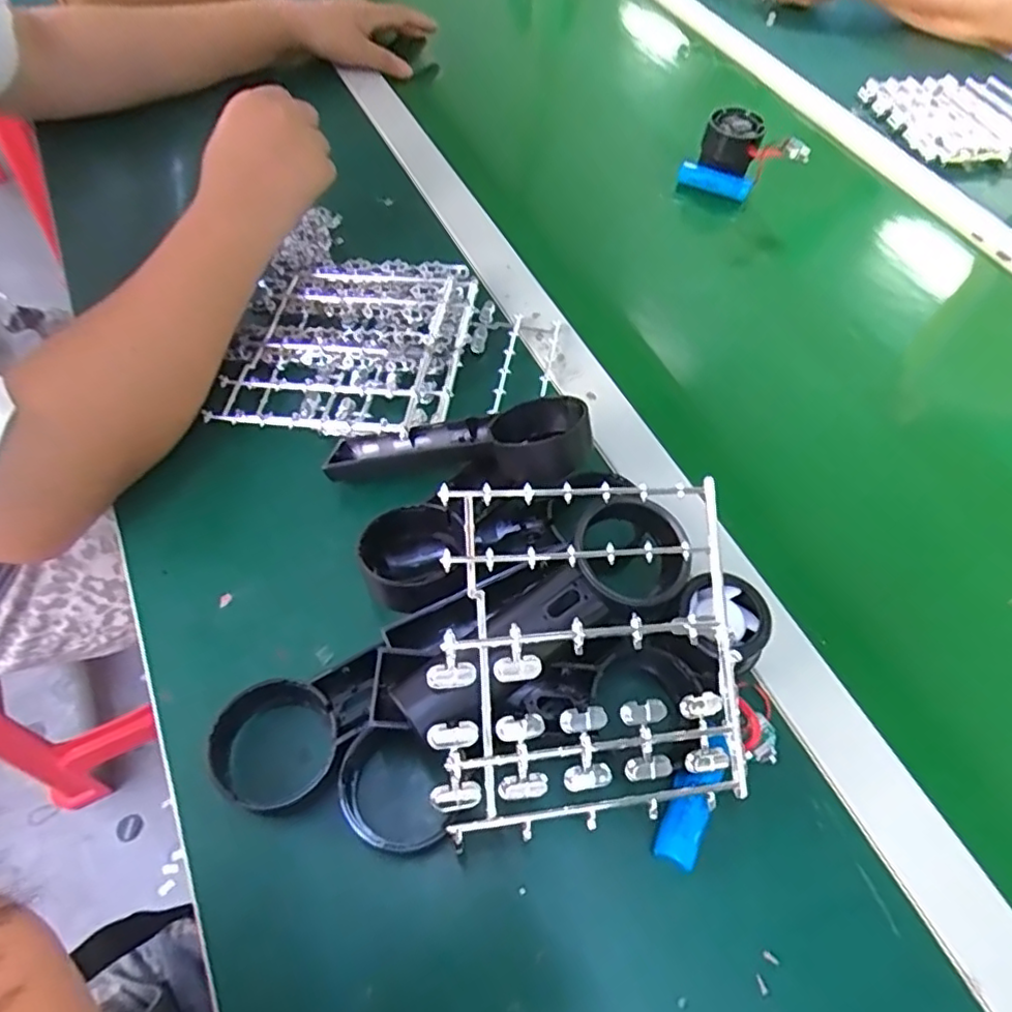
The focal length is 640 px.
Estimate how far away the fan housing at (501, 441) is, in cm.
39.2
